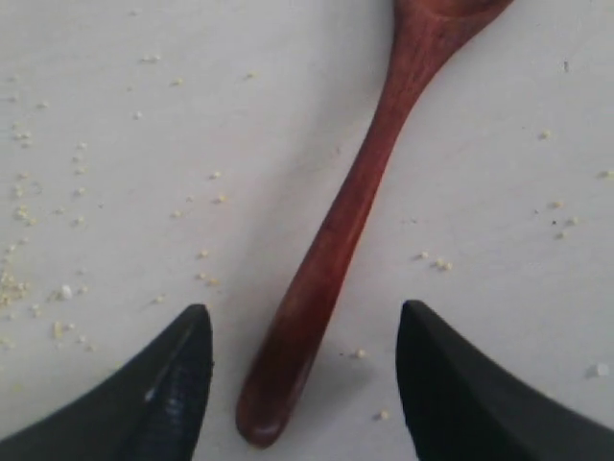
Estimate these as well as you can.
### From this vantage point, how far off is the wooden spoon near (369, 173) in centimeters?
13.5

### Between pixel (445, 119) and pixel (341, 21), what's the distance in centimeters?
4.5

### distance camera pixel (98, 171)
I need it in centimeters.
14.8

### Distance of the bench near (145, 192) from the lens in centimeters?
14.6

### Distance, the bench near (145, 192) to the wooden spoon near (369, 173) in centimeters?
6.9

